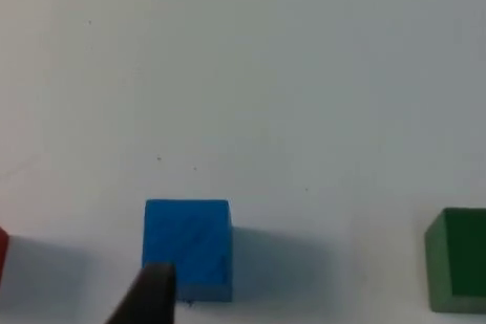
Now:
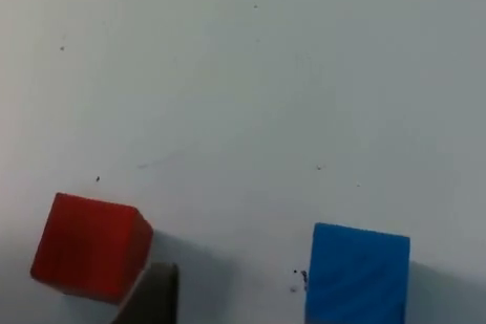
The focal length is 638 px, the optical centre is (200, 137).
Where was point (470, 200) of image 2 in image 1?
[289, 166]
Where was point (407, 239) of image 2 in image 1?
[226, 202]
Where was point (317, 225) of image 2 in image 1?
[148, 201]
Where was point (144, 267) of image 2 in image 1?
[1, 270]
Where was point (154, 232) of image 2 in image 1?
[10, 236]
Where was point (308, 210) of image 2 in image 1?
[151, 195]
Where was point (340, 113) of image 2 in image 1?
[174, 107]
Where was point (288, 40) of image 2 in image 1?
[123, 48]
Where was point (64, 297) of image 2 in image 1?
out of view
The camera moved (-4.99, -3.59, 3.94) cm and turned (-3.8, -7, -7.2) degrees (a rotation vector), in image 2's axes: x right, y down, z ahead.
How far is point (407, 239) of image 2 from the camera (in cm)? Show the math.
Match in image 1: (226, 202)
Lens distortion: small
Corrected for the turn = (226, 202) rotated by (3.8, 7, 7.2) degrees = (299, 168)
Parallax in x = 299 - 407 = -108 px
Pixels from centre = 299 - 200 = 99 px
Depth = (focal length × move right - pixels from centre × move ahead) / parallax = (638 × (-4.99) - 99 × 3.94) / (-108) = (-3183.62 - 390.06) / (-108) = -3573.68 / (-108) = 33.1 cm
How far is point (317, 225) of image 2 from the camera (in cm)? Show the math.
Match in image 1: (148, 201)
Lens distortion: small
Corrected for the turn = (148, 201) rotated by (3.8, 7, 7.2) degrees = (221, 156)
Parallax in x = 221 - 317 = -96 px
Pixels from centre = 221 - 200 = 21 px
Depth = (focal length × move right - pixels from centre × move ahead) / parallax = (638 × (-4.99) - 21 × 3.94) / (-96) = (-3183.62 - 82.74) / (-96) = -3266.36 / (-96) = 34.0 cm
